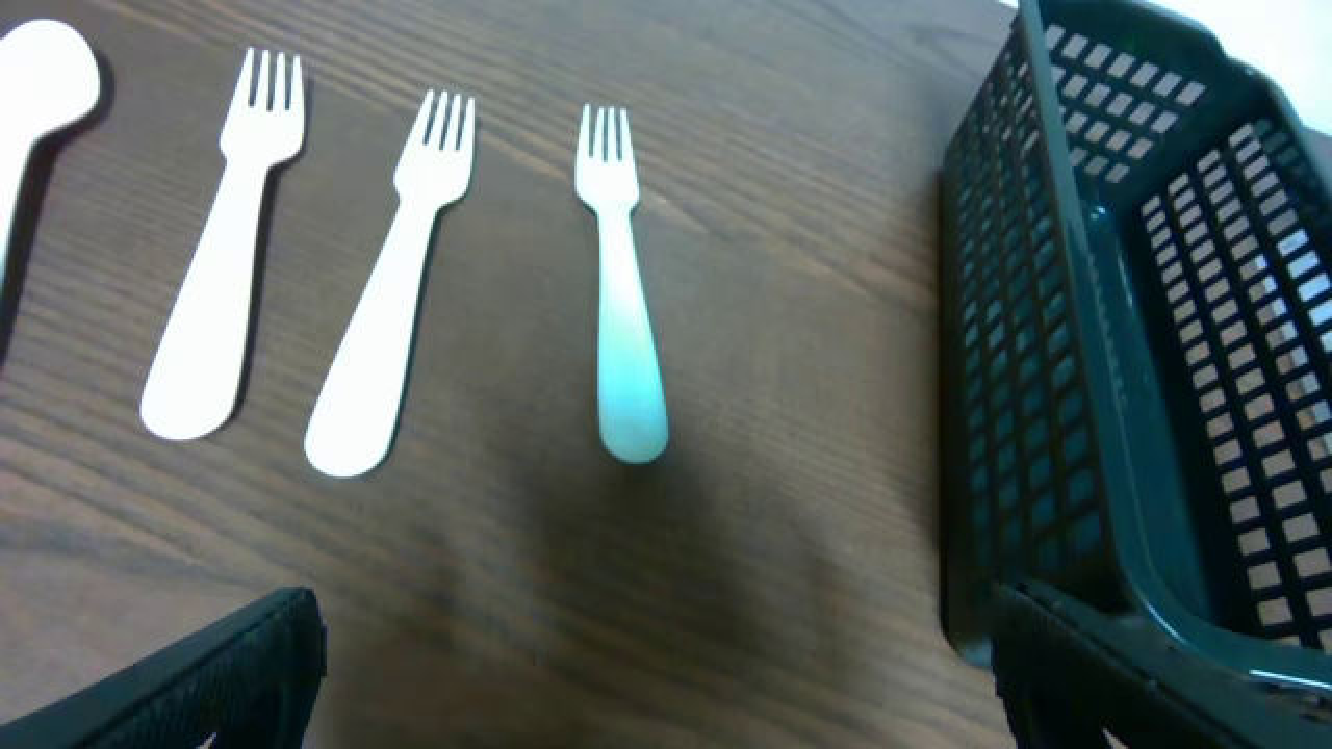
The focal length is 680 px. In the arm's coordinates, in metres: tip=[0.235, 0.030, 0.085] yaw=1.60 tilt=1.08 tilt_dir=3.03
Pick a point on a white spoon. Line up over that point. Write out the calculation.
White spoon: at (48, 63)
Going straight down, the gripper lands at: (567, 716)
Error right in the picture ~ -0.202 m
Error up in the picture ~ 0.196 m
Picture right, in the arm's axes = (cos(yaw), sin(yaw)) = (cos(1.60), sin(1.60)) = (-0.029, 1.000)
Picture up, in the arm's axes = (-sin(yaw), cos(yaw)) = (-1.000, -0.029)
Move = error right * picture right + error up * picture up = -0.202 * (-0.029, 1.000) + 0.196 * (-1.000, -0.029) = (-0.190, -0.208) m
Target = tip + move = (0.235, 0.030) + (-0.190, -0.208) = (0.045, -0.178) m
Length of the move = sqrt((-0.190)**2 + (-0.208)**2) = 0.282 m
Already lined up (within 0.02 m)? 0.282 >= 0.02, so no
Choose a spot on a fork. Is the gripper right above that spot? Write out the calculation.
Fork: at (192, 385)
Going straight down, the gripper lands at: (567, 716)
Error right in the picture ~ -0.116 m
Error up in the picture ~ 0.079 m
Picture right, in the arm's axes = (cos(yaw), sin(yaw)) = (cos(1.60), sin(1.60)) = (-0.029, 1.000)
Picture up, in the arm's axes = (-sin(yaw), cos(yaw)) = (-1.000, -0.029)
Move = error right * picture right + error up * picture up = -0.116 * (-0.029, 1.000) + 0.079 * (-1.000, -0.029) = (-0.076, -0.118) m
Target = tip + move = (0.235, 0.030) + (-0.076, -0.118) = (0.159, -0.088) m
Length of the move = sqrt((-0.076)**2 + (-0.118)**2) = 0.140 m
Lined up (within 0.02 m)? 0.140 >= 0.02, so no
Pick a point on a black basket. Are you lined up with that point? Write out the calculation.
Black basket: at (1135, 311)
Going straight down, the gripper lands at: (567, 716)
Error right in the picture ~ 0.247 m
Error up in the picture ~ 0.179 m
Picture right, in the arm's axes = (cos(yaw), sin(yaw)) = (cos(1.60), sin(1.60)) = (-0.029, 1.000)
Picture up, in the arm's axes = (-sin(yaw), cos(yaw)) = (-1.000, -0.029)
Move = error right * picture right + error up * picture up = 0.247 * (-0.029, 1.000) + 0.179 * (-1.000, -0.029) = (-0.186, 0.242) m
Target = tip + move = (0.235, 0.030) + (-0.186, 0.242) = (0.049, 0.272) m
Length of the move = sqrt((-0.186)**2 + 0.242**2) = 0.305 m
Lined up (within 0.02 m)? 0.305 >= 0.02, so no
